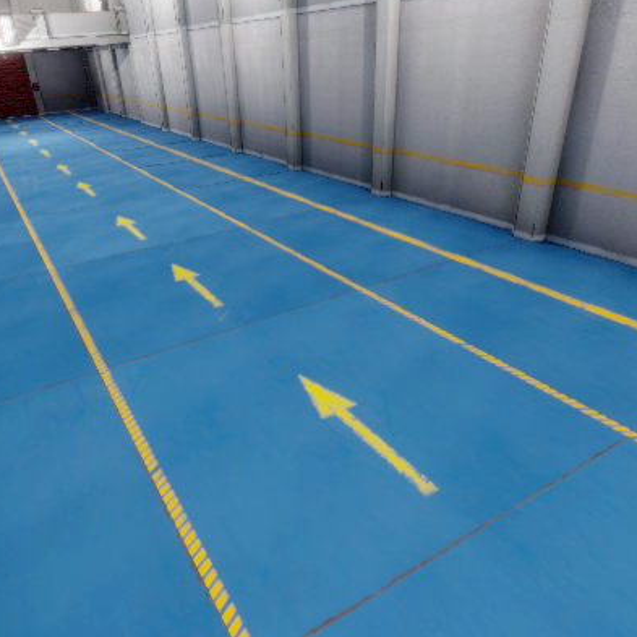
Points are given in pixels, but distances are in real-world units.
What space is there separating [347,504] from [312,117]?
12446mm

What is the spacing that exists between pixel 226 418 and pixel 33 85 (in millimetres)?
37614

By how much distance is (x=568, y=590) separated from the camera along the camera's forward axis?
360 cm

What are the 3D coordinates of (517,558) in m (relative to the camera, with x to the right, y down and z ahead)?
(1.41, 1.73, 3.82)

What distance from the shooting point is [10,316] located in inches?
291

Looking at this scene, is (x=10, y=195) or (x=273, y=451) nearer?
(x=273, y=451)

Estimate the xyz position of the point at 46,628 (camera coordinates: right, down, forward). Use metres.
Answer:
(-1.83, 2.07, 3.29)

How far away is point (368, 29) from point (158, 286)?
25.6ft

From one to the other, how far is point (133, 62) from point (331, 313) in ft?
81.5

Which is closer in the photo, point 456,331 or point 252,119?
point 456,331

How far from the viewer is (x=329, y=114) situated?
13.8 metres

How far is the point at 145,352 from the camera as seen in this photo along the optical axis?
252 inches

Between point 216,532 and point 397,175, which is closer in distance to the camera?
point 216,532

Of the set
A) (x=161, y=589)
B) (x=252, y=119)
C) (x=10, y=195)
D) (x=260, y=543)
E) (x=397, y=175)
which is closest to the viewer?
(x=161, y=589)

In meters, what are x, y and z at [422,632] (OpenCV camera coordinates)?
(0.65, 2.00, 3.33)

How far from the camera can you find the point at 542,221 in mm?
9383

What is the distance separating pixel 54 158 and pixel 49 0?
828 inches

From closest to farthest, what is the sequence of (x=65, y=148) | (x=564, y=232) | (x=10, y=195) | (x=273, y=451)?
(x=273, y=451) < (x=564, y=232) < (x=10, y=195) < (x=65, y=148)

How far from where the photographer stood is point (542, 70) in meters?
8.58

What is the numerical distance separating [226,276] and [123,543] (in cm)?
525

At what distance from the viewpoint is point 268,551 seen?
151 inches

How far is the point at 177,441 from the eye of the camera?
4928 millimetres

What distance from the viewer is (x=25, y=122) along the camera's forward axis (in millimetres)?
30888
